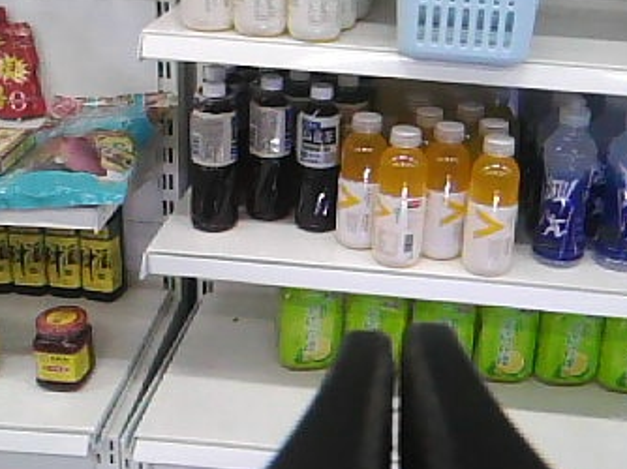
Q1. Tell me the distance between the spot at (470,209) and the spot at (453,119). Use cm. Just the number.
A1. 16.1

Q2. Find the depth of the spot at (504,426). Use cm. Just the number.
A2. 9.2

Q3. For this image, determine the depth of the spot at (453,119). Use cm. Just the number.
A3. 128.6

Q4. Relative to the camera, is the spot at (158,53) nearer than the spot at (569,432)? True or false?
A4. true

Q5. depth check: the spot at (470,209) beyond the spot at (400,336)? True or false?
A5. false

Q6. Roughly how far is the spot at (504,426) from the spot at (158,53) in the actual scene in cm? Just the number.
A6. 107.6

